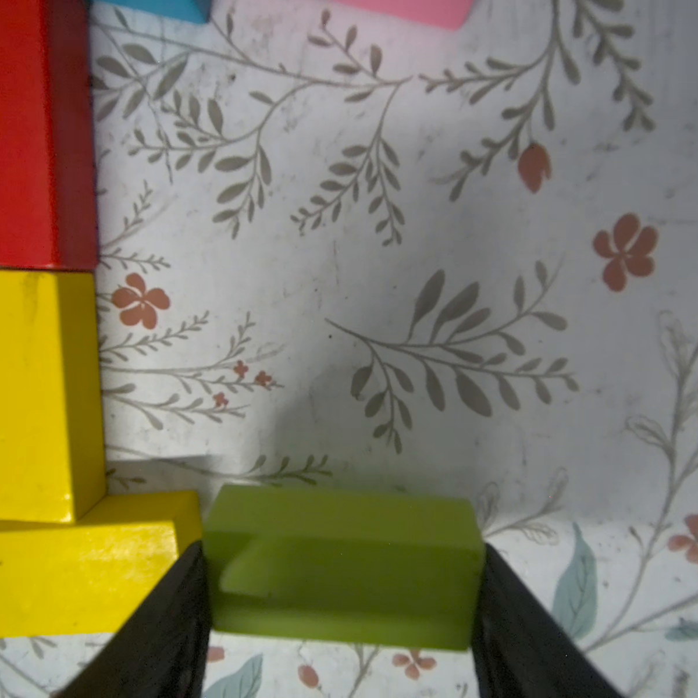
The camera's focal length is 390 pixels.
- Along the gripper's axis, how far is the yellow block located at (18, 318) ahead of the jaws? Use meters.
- 0.024 meters along the approach axis.
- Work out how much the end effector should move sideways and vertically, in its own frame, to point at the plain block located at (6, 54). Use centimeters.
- Go 7.6 centimeters left and 10.2 centimeters up.
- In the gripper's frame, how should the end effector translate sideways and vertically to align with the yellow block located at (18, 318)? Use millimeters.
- Shift 80 millimeters left and 50 millimeters up.
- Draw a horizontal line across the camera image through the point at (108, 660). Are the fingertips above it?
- Yes.
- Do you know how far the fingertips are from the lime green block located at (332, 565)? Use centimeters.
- About 1.5 centimeters.
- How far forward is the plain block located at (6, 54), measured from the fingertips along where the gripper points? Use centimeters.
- 4.1 centimeters in the pointing direction.
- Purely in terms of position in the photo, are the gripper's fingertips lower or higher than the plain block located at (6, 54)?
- The gripper's fingertips are lower in the photo.
